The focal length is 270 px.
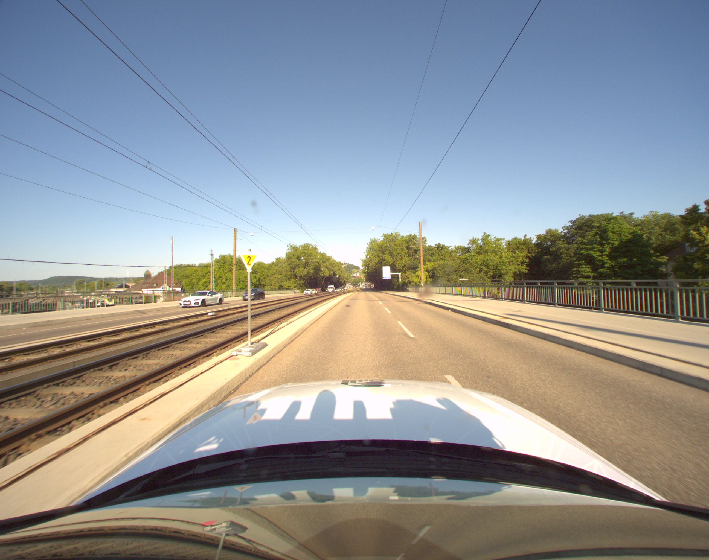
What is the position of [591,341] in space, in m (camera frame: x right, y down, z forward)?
(4.98, 1.33, 5.70)

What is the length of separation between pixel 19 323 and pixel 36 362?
12.1 m

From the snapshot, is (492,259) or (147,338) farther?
(492,259)

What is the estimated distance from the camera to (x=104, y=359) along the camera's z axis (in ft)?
18.0

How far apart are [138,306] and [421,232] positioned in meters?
36.3

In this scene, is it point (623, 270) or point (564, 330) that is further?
point (623, 270)

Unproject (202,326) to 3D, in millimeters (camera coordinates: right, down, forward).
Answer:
(-5272, 1600, 8886)

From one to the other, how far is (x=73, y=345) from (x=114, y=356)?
8.84ft

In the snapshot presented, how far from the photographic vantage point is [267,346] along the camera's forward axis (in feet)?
18.3

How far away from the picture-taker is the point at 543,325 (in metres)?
7.67

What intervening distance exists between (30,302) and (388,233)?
6469 centimetres

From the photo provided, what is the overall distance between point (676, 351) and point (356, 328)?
690 centimetres

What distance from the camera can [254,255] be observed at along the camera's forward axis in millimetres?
5229

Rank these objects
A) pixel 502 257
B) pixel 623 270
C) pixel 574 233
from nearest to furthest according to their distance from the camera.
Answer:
pixel 623 270 < pixel 574 233 < pixel 502 257

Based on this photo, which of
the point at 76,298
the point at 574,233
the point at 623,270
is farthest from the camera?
the point at 574,233

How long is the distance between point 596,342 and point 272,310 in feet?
42.2

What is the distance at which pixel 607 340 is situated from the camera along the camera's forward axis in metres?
5.57

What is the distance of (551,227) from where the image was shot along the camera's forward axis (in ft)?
181

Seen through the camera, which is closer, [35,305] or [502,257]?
[35,305]

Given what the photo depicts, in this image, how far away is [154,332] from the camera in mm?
8106

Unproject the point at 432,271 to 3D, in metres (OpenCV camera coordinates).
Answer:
(15.15, -1.50, 54.84)

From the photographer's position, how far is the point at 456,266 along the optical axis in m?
48.4

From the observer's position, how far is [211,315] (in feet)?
42.8
